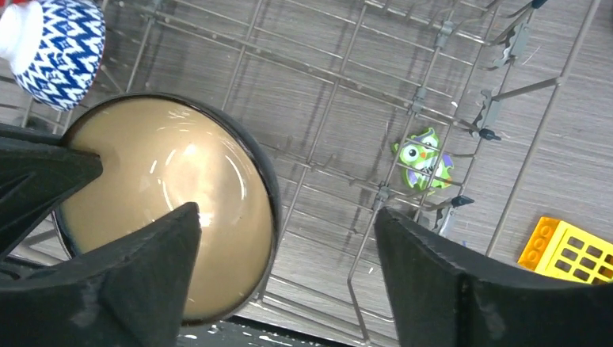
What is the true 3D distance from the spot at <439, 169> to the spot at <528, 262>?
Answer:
15.0 centimeters.
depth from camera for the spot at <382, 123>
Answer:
40.7 centimeters.
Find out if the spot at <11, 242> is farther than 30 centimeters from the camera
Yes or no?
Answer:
No.
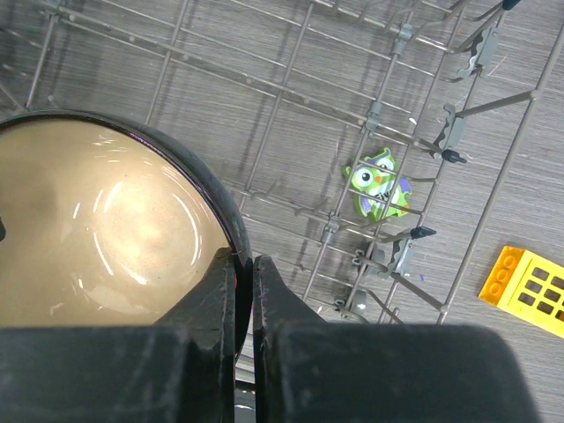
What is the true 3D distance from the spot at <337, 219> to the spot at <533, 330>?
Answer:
25.5 centimeters.
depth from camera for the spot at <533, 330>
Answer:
43.6 centimeters.
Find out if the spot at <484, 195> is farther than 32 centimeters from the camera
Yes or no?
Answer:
Yes.
